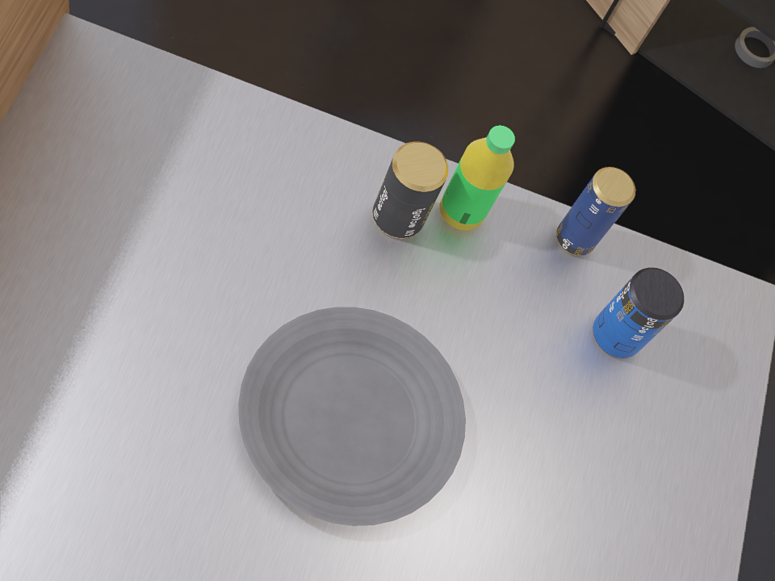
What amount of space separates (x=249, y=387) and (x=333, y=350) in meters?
0.11

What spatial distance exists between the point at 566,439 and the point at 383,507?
0.791ft

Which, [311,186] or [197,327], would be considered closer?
[197,327]

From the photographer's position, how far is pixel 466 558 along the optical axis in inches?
49.36

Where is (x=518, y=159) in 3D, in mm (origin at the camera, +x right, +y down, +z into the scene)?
(273, -273, 2405)

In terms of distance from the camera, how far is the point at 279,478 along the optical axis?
122.9cm

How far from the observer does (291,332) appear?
1303 mm

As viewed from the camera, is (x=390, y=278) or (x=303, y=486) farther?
(x=390, y=278)

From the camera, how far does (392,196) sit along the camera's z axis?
1337 mm

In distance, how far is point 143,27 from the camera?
7.712 ft

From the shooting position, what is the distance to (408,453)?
1.29 m

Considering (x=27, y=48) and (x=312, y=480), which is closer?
(x=312, y=480)

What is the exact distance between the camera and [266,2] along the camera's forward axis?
8.015 ft

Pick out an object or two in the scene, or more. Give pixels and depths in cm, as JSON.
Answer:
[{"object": "can", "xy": [410, 189], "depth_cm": 130.5}]

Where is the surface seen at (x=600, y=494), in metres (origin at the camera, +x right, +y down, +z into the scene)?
(0.243, 0.233, 1.319)

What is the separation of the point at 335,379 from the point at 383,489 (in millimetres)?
137

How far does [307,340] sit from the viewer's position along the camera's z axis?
1.31 m

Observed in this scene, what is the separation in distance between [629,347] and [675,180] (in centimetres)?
118.7
